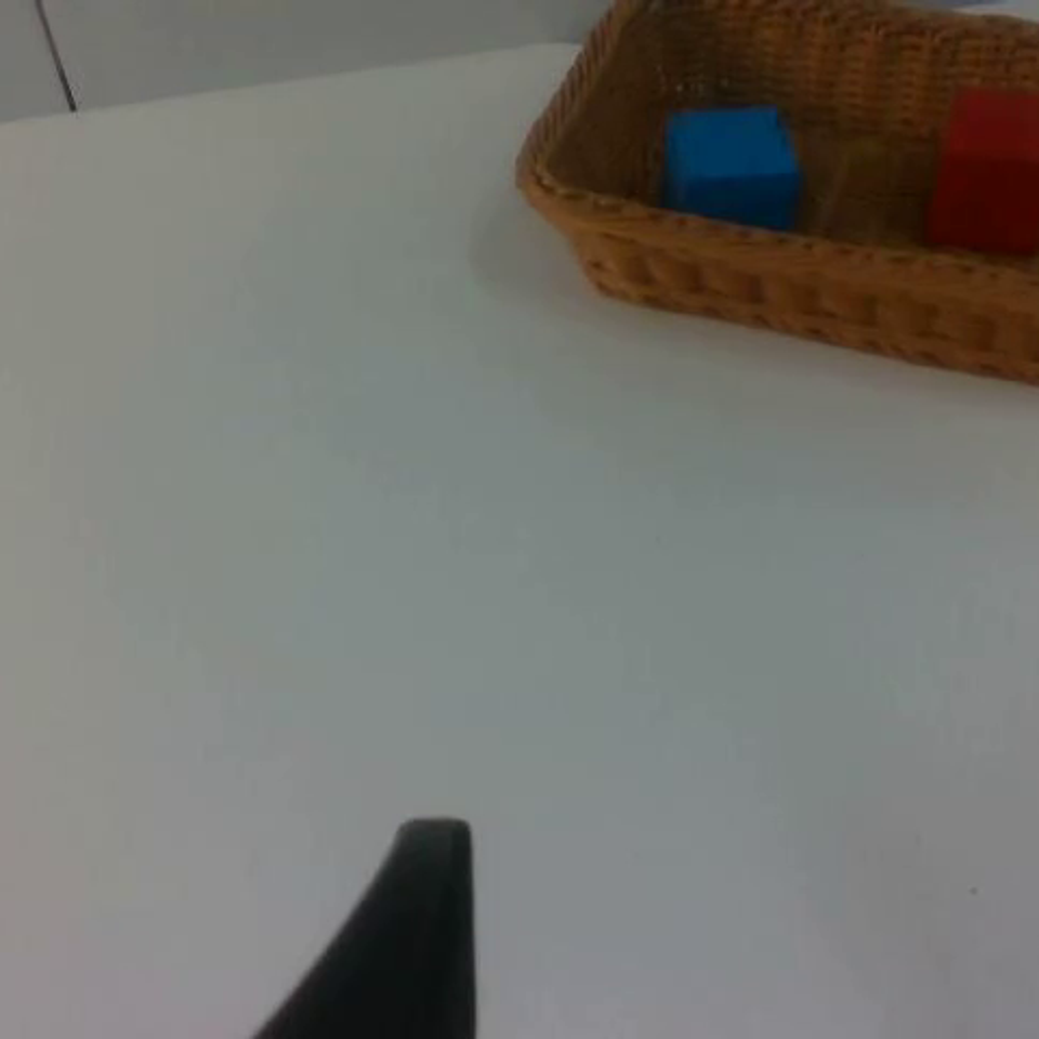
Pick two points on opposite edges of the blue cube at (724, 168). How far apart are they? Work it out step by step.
Actual size ≈ 5.5 cm
Opposite edges: (665, 168), (797, 168)
Size in pixels = 797 − 665 = 132 px
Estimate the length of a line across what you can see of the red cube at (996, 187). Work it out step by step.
Actual size ≈ 6.7 cm
Opposite edges: (986, 249), (1013, 91)
Size in pixels = √((1013 − 986)² + (249 − 91)²) = 160 px
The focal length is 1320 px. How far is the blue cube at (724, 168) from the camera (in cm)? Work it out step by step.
Distance = focal length × actual size ÷ size in pixels = 1320 × 5.5 ÷ 132 = 55.0 cm
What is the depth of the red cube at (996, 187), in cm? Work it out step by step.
Distance = focal length × actual size ÷ size in pixels = 1320 × 6.7 ÷ 160 = 55.3 cm
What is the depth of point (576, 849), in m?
0.429
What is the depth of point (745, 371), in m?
0.571
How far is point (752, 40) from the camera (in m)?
0.653
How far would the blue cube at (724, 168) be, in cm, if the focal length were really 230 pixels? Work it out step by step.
Distance = focal length × actual size ÷ size in pixels = 230 × 5.5 ÷ 132 = 9.6 cm
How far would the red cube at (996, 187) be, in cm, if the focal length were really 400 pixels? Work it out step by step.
Distance = focal length × actual size ÷ size in pixels = 400 × 6.7 ÷ 160 = 16.8 cm
